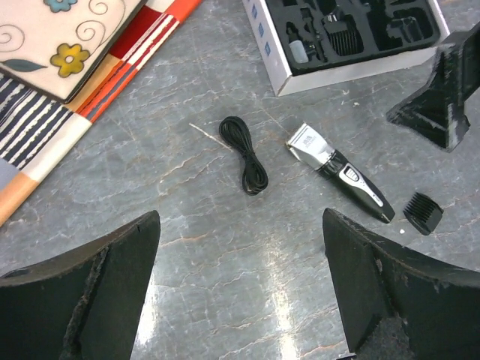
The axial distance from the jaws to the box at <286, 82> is 26.7 centimetres.
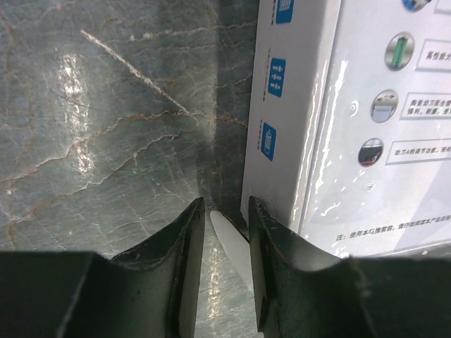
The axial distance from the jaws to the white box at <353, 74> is 0.8 centimetres.
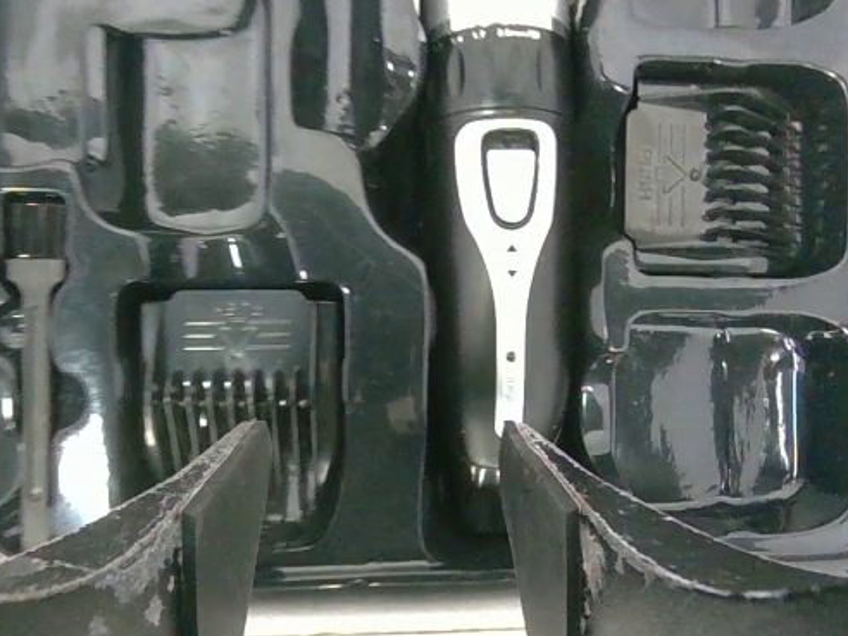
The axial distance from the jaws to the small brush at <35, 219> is 4.3 centimetres.
